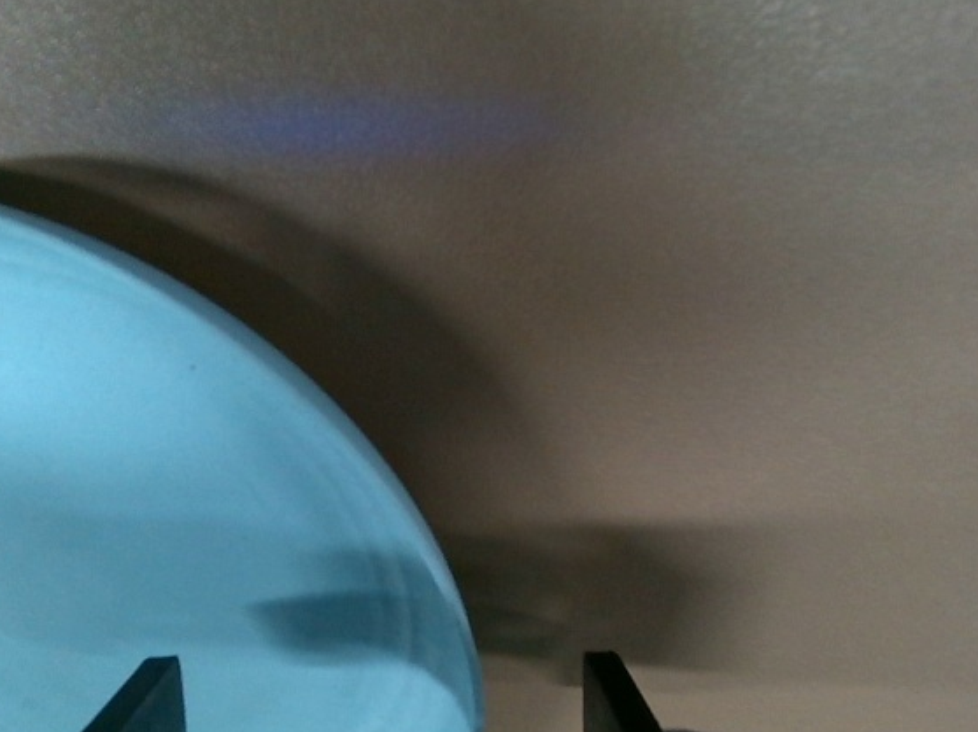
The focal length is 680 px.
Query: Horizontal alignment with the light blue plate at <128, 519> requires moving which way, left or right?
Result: left
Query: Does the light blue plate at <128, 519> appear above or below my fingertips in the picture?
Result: above
